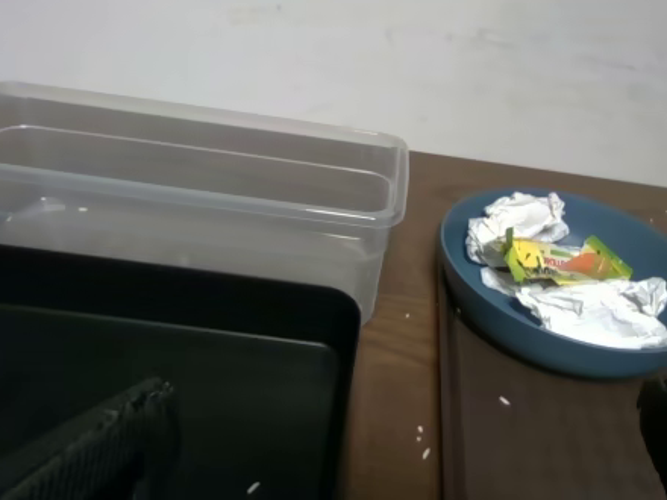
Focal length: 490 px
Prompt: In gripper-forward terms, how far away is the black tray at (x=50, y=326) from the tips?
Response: approx. 17.5 centimetres

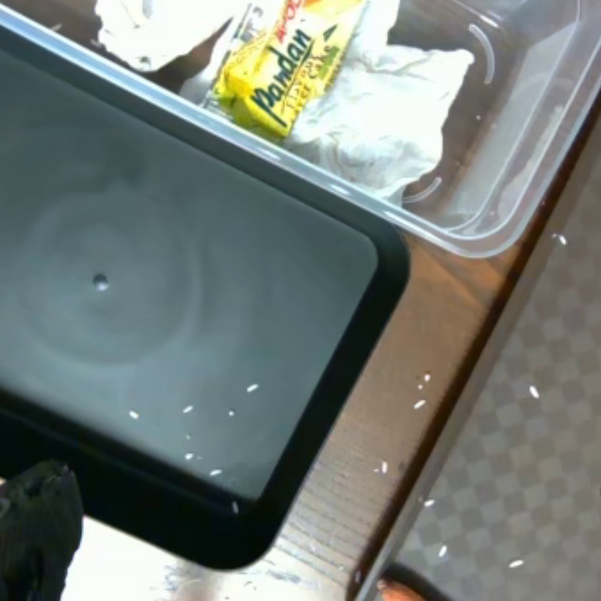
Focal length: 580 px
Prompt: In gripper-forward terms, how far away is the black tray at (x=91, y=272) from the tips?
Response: approx. 19.8 centimetres

